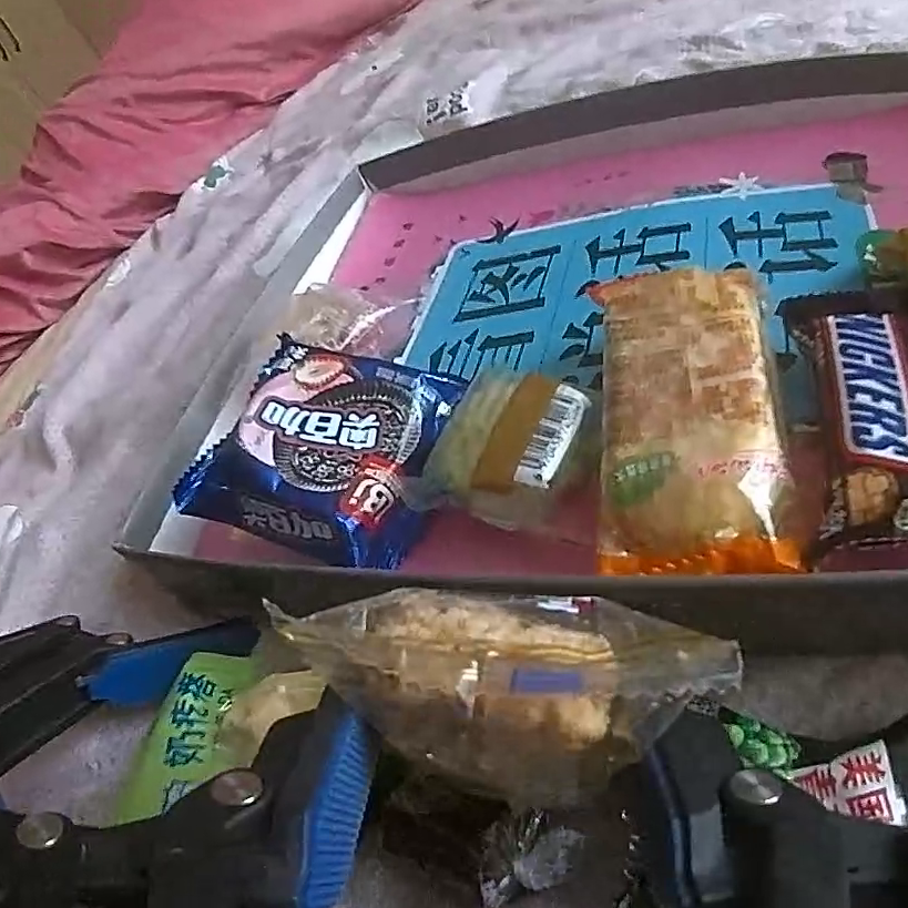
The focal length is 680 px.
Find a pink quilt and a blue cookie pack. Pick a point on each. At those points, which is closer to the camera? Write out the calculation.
Pink quilt: pixel (152, 74), depth ~ 55.6 cm
Blue cookie pack: pixel (329, 462), depth ~ 17.5 cm
Compare the depths: 17.5 < 55.6
Answer: blue cookie pack
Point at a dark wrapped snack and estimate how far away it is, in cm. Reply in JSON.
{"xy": [479, 837], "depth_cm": 11.8}
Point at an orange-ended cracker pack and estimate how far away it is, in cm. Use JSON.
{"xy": [690, 417], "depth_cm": 14.2}
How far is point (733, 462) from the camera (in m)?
0.13
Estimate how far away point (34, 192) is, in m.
0.55
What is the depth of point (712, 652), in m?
0.09
